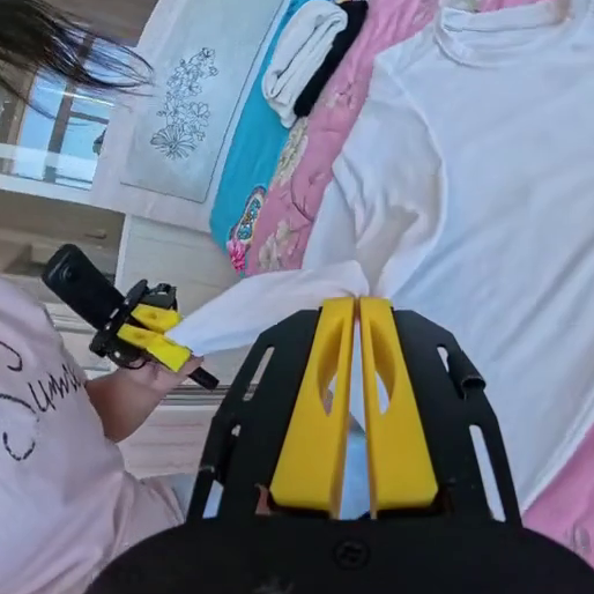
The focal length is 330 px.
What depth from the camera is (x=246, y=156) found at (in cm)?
91.6

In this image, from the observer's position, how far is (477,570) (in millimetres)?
36

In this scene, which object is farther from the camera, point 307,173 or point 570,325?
point 307,173

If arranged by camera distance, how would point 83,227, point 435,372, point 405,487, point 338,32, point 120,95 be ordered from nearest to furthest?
point 405,487, point 435,372, point 338,32, point 120,95, point 83,227

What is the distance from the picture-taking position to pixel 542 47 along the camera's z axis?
0.202 m

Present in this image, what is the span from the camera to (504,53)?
0.242 meters

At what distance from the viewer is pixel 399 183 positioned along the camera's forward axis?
0.359 meters

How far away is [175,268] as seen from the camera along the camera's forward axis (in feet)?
4.333

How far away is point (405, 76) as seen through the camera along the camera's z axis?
0.371 m

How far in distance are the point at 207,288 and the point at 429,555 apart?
1.434 meters

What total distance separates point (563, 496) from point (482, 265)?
204 mm

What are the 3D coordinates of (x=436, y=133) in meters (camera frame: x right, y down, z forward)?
(0.151, -0.187, 0.319)

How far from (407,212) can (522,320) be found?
0.574 ft

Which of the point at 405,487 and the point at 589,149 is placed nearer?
the point at 405,487

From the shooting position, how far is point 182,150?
3.357ft

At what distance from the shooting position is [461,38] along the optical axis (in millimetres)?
291

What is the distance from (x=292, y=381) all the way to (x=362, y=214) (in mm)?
347

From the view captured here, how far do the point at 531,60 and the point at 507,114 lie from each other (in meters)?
0.068

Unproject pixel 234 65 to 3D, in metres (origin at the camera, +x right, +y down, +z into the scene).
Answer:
(-0.241, -0.770, 0.945)

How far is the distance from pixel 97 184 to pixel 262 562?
123.9 centimetres

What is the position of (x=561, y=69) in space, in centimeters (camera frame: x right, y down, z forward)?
(23.1, -21.5, 19.0)

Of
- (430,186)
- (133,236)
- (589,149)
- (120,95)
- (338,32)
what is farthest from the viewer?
(133,236)

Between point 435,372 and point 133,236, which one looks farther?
point 133,236
